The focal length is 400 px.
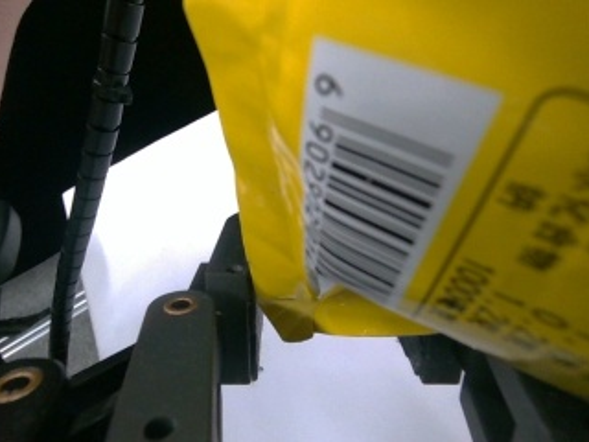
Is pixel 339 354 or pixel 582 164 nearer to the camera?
pixel 582 164

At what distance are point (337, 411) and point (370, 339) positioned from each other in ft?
0.130

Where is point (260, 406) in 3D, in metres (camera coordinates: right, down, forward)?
(-0.017, 0.094, 0.202)

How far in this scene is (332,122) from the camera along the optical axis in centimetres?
5.8

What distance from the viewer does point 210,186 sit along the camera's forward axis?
0.328 metres

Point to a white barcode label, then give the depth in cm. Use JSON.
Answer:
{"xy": [391, 196], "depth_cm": 5.9}

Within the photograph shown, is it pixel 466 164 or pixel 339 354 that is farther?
pixel 339 354

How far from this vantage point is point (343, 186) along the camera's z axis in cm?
6.3

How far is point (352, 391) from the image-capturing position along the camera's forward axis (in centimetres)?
19.5

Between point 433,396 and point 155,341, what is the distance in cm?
16.1

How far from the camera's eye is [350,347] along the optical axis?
0.210 meters

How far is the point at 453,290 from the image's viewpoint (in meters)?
0.063

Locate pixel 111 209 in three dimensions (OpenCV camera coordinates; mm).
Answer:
(-159, -10, 345)

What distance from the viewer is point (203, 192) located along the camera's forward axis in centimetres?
32.8

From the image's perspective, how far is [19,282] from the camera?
1.285 m

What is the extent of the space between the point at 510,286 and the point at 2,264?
10.70 inches

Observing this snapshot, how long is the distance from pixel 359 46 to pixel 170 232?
0.276 metres

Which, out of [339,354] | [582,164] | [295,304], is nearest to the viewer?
[582,164]
